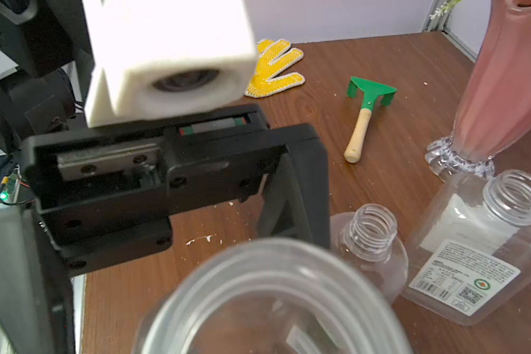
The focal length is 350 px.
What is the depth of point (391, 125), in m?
0.573
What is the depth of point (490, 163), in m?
0.490
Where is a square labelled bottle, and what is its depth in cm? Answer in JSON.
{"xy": [485, 241], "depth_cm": 28.8}
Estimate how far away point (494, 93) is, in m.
0.401
